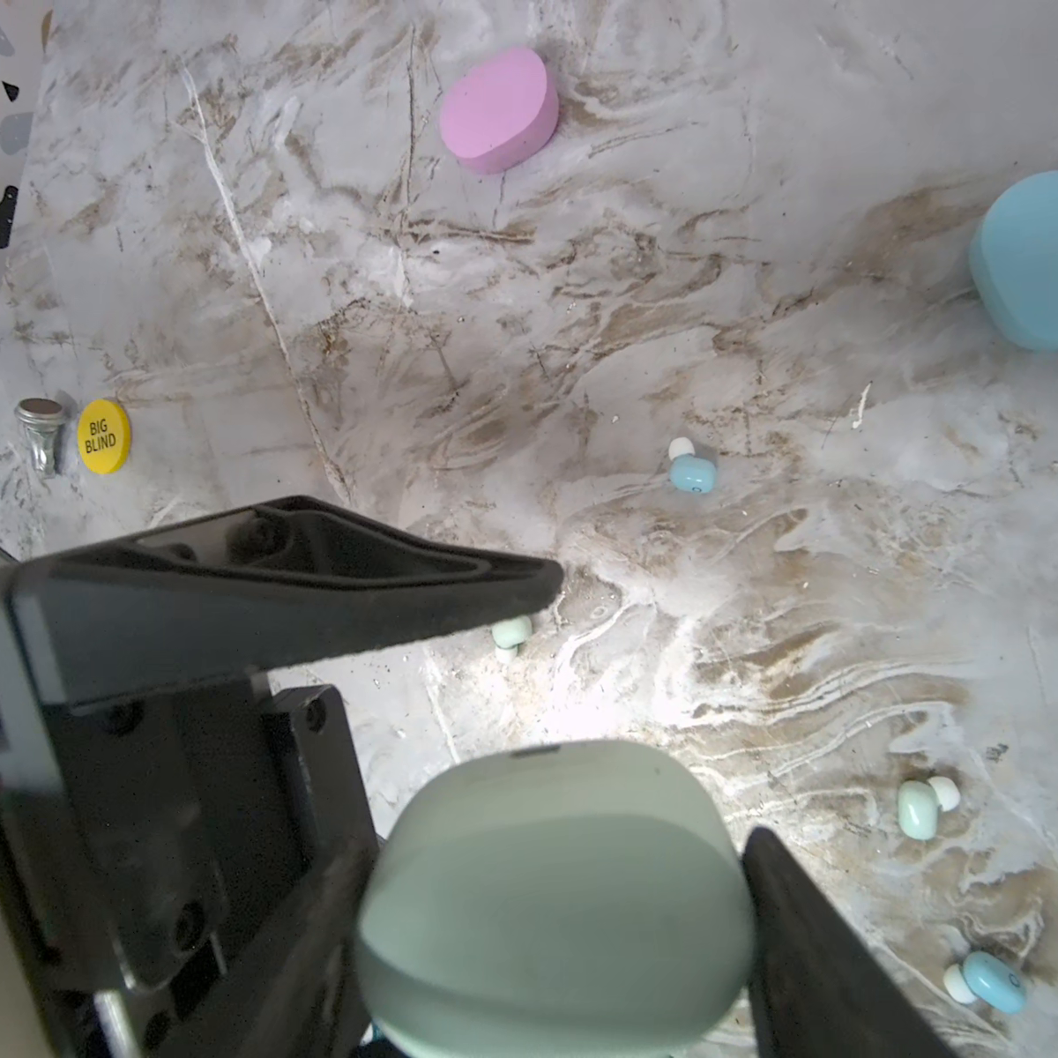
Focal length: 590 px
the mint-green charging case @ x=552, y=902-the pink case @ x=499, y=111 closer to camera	mint-green charging case
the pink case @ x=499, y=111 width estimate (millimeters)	60
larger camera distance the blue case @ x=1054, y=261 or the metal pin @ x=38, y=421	metal pin
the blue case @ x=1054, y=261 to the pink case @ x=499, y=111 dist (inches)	9.5
